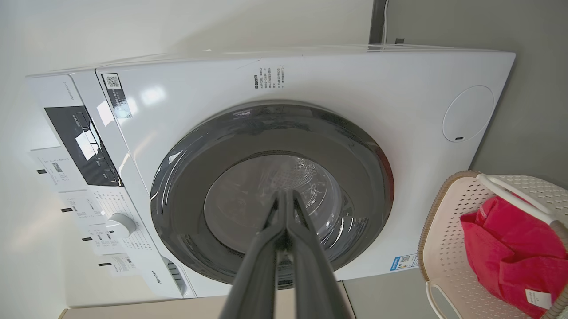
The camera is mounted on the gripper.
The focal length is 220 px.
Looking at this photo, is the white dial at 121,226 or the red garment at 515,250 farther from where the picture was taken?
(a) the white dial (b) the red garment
(a)
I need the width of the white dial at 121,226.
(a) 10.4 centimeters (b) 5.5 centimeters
(b)
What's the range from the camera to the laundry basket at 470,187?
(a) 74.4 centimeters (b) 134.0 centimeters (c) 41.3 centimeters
(c)
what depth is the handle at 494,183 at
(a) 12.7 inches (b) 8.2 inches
(a)
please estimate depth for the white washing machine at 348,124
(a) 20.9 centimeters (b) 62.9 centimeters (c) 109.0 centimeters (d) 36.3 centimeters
(d)
